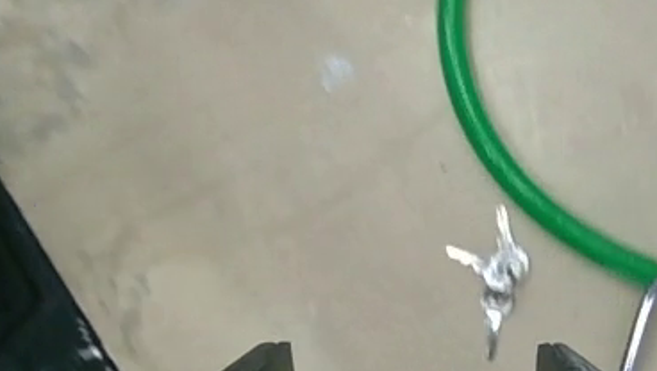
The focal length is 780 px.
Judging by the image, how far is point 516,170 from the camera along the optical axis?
1.043ft

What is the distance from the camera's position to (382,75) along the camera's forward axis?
36.0 centimetres

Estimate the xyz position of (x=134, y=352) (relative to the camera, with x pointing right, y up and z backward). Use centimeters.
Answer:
(-9.5, -8.3, -39.3)

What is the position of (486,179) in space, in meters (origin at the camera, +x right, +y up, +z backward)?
(0.069, 0.003, -0.332)

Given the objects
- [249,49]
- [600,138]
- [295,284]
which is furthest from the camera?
[249,49]

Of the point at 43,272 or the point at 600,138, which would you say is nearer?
the point at 600,138

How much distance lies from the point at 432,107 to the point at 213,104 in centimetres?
11.3

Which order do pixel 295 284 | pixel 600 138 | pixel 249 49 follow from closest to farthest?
pixel 600 138
pixel 295 284
pixel 249 49

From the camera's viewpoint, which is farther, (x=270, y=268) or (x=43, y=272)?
(x=43, y=272)

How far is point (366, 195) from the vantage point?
354 mm

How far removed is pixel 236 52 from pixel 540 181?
164mm

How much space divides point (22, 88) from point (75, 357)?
0.497ft

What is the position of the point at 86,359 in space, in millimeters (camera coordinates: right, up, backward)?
(-120, -88, -401)

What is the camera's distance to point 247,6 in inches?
15.57

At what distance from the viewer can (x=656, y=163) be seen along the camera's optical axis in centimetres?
30.4

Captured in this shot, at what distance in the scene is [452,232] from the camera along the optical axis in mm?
335

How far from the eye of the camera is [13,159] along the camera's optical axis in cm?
44.3

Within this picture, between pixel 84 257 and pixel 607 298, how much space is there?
0.860 ft

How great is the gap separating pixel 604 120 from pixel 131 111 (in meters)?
0.237

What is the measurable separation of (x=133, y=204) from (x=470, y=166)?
17.5cm

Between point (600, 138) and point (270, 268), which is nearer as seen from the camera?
point (600, 138)

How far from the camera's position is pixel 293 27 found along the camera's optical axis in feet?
1.256

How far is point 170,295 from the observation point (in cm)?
38.9
